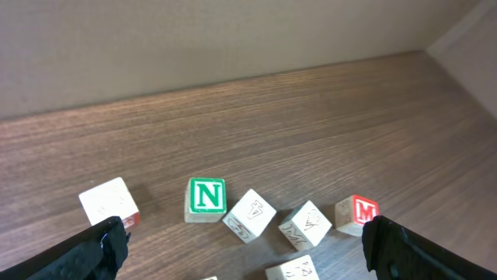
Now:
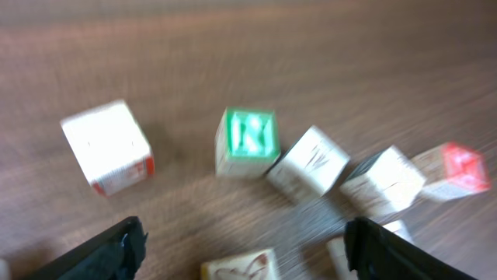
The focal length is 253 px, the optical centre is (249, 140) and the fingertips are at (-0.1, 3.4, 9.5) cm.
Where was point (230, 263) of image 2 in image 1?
out of view
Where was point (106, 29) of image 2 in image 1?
[106, 111]
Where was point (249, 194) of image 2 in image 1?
[208, 236]
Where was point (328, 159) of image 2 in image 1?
[262, 211]
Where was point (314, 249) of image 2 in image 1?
[254, 276]
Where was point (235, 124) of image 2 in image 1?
[197, 188]
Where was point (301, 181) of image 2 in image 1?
[242, 228]
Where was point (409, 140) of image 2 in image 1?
[335, 190]
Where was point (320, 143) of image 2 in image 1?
[257, 199]
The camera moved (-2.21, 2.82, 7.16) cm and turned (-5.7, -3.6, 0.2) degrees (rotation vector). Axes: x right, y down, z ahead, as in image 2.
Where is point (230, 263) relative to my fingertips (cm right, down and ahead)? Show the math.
Same point in image 1: out of view, so can't triangulate
Depth ≈ 11.0 cm
Right of the camera = (x - centre x) · depth / focal length = (230 - 249) · 11.0 / 253 = -0.8 cm
Down from the camera = (y - centre y) · depth / focal length = (263 - 140) · 11.0 / 253 = 5.3 cm
From the fingertips = (right, down, depth) - fingertips = (-0.8, 5.3, 11.0) - (-0.1, 3.4, 9.5) = (-0.7, 1.9, 1.5) cm
Would the fingertips close on that exact spot? no
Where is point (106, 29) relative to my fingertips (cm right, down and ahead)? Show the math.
Same point in image 1: (106, 111)
Lens distortion: small
Without the rotation = (106, 111) rotated by (5.7, 3.6, -0.2) degrees = (124, 87)
Parallax in y = 87 - 29 = 58 px
Pixels from centre = 87 - 140 = -53 px
Depth = (focal length · move down - pixels from centre · move ahead) / parallax = (253 · 2.82 - (-53) · 7.16) / 58 = (713.46 - (-379.48)) / 58 = 1092.94 / 58 = 18.8 cm
Right of the camera ≈ -10.8 cm
Down from the camera ≈ -8.3 cm
From the fingertips = (right, down, depth) - fingertips = (-10.8, -8.3, 18.8) - (-0.1, 3.4, 9.5) = (-10.7, -11.7, 9.3) cm
Would the fingertips close on that exact spot? no
